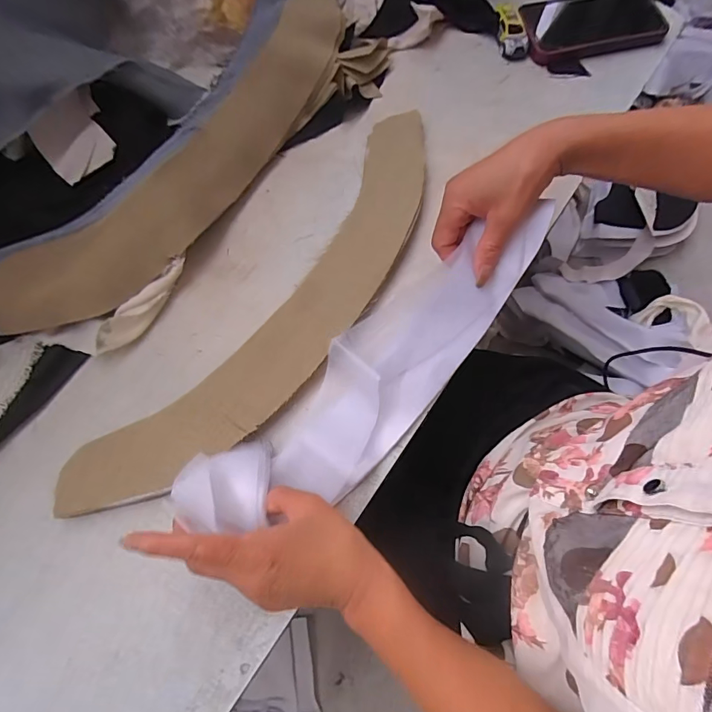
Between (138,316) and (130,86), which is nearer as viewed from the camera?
(138,316)

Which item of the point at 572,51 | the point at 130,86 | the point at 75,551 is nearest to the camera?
the point at 75,551

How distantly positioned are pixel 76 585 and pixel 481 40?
0.679m

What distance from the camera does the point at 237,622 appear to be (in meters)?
0.330

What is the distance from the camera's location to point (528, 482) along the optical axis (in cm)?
36.4

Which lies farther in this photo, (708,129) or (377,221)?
(377,221)

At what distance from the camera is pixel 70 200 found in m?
0.419

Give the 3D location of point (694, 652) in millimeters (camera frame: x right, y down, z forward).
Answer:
(126, 110, 150)

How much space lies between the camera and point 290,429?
0.370 meters

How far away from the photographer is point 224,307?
41.8 centimetres

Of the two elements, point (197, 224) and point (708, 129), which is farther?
point (197, 224)

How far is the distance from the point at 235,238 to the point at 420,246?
0.586 ft

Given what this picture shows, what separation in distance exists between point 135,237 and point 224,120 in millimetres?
144

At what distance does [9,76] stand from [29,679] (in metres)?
0.472

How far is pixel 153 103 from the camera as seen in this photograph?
1.529 feet

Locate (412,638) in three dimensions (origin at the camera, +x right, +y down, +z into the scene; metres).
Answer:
(0.037, 0.184, 0.274)

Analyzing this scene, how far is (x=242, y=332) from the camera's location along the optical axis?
1.337 ft

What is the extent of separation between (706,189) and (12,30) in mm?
576

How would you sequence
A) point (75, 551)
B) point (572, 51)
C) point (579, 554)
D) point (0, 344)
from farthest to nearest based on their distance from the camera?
point (572, 51) → point (0, 344) → point (75, 551) → point (579, 554)

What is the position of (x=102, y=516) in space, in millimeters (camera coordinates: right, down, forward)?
(-202, 130, 359)

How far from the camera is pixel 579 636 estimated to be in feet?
0.661

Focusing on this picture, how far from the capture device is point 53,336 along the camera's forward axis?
1.278 ft

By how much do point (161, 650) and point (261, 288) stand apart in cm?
30.2
